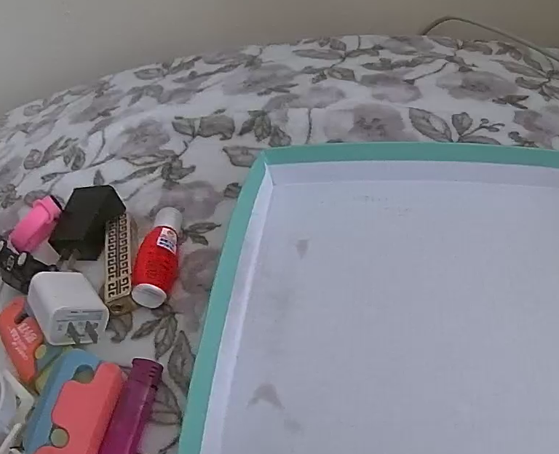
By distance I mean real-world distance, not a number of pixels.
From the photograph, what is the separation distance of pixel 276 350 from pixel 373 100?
0.25 m

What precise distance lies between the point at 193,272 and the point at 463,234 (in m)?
0.17

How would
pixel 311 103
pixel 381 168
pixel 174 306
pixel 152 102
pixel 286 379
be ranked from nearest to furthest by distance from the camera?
pixel 286 379 → pixel 174 306 → pixel 381 168 → pixel 311 103 → pixel 152 102

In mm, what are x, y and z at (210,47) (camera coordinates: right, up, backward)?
(-95, 243, -563)

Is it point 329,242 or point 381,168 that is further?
point 381,168

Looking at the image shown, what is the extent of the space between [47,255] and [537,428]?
35.6 cm

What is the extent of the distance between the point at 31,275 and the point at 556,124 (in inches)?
16.75

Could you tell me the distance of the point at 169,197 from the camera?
34.1 cm

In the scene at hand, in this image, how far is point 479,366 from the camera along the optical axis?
195mm

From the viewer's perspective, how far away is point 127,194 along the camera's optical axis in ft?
1.18

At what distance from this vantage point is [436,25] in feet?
1.61

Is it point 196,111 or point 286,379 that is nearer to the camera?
point 286,379

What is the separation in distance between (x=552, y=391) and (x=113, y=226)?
297mm

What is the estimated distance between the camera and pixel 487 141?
0.32 m

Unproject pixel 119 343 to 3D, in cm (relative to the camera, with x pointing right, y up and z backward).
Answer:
(-9.9, -6.6, -25.5)

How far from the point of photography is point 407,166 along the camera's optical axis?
0.29 metres

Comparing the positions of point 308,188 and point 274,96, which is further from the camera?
point 274,96

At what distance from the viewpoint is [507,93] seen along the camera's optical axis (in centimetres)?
36.5

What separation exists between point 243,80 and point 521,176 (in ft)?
0.97

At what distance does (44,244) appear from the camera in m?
0.34

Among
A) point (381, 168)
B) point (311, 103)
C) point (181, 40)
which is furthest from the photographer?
point (181, 40)

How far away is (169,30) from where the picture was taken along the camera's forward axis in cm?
55.5

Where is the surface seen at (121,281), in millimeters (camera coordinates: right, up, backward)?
(-100, -30, -270)
